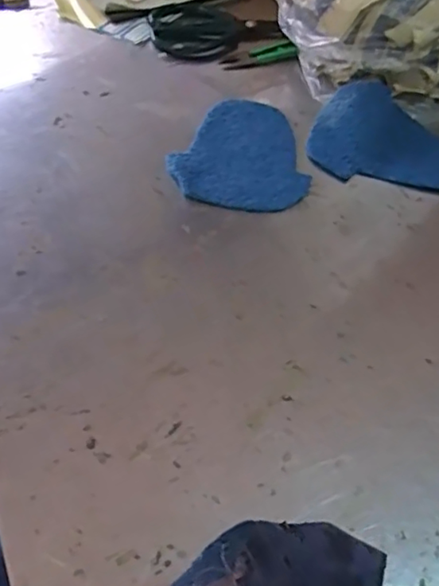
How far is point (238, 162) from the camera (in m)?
0.545
